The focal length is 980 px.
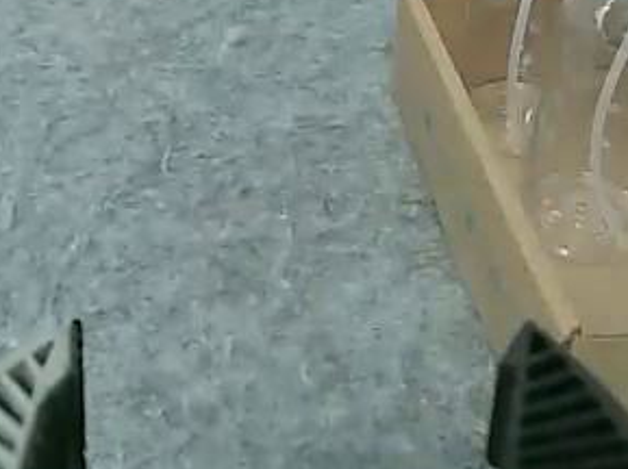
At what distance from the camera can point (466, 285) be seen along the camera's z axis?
28.3 centimetres

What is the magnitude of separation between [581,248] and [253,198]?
0.10 metres

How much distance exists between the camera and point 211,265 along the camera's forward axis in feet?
0.94

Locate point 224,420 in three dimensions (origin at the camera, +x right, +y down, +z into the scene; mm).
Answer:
(-23, 48, 257)

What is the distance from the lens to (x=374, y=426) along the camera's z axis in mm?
257

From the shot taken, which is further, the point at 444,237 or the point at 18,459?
the point at 444,237

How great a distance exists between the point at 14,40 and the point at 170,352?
0.512ft

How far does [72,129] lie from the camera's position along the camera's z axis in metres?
0.32

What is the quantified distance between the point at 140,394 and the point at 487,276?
98 millimetres

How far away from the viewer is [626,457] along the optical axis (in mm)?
105

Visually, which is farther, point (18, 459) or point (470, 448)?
point (470, 448)

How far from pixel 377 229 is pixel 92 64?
12.6cm

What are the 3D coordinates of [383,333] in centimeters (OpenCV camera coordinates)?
(1.9, 2.7, 27.4)

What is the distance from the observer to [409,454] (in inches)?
9.96

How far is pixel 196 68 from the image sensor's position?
0.34 meters

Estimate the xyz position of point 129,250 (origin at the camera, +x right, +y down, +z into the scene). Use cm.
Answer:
(-5.5, 0.5, 28.9)

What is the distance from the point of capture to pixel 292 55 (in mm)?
347

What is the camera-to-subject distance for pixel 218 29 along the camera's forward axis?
1.175ft

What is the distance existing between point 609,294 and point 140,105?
159mm

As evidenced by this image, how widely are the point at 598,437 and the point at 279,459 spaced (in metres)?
0.15
